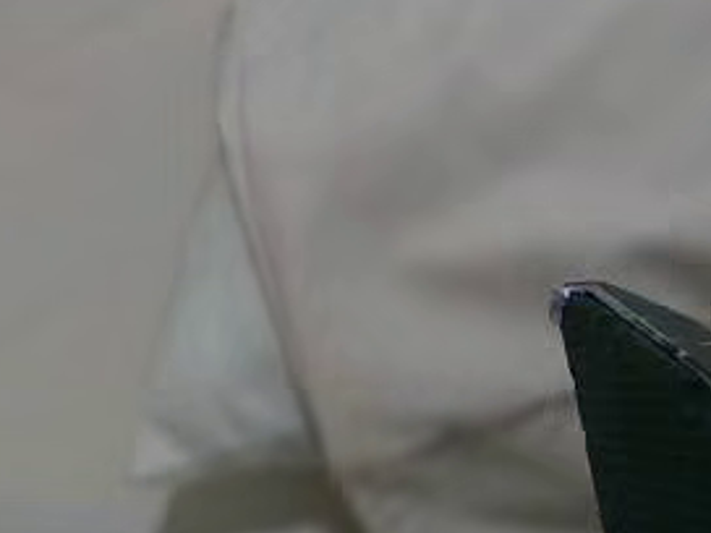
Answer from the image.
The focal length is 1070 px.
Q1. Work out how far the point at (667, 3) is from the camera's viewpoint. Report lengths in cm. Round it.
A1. I'd estimate 29 centimetres.

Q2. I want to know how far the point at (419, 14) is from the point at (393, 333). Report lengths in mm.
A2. approx 99 millimetres

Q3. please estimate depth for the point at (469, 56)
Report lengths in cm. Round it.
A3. I'd say 30 centimetres.

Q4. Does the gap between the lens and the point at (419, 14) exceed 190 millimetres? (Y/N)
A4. Y

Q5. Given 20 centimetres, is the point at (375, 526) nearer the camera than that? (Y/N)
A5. N

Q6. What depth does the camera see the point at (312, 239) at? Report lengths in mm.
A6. Around 294 millimetres.

